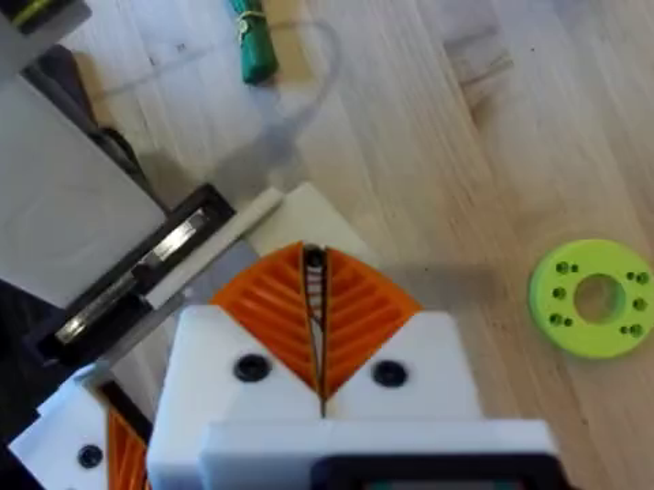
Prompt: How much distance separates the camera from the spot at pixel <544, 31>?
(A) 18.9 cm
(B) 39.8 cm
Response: B

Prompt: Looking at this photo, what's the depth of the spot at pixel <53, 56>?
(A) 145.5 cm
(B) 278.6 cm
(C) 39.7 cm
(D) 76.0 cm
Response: C

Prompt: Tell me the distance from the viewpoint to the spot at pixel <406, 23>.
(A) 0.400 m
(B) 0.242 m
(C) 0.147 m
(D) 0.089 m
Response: A

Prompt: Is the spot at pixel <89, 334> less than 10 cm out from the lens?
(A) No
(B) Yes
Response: A

